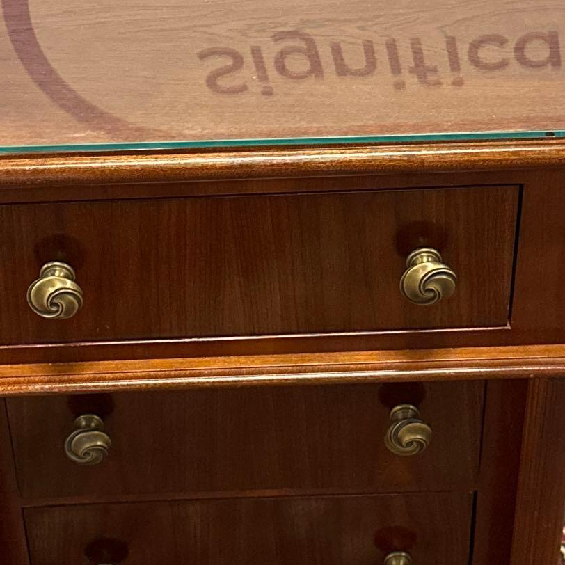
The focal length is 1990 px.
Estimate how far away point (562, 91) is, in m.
1.435
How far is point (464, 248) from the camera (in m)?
1.476
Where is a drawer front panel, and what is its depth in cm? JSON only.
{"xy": [239, 265], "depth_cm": 147.5}
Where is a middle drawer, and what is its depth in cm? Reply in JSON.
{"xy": [249, 439], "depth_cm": 163.5}
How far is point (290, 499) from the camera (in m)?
1.683
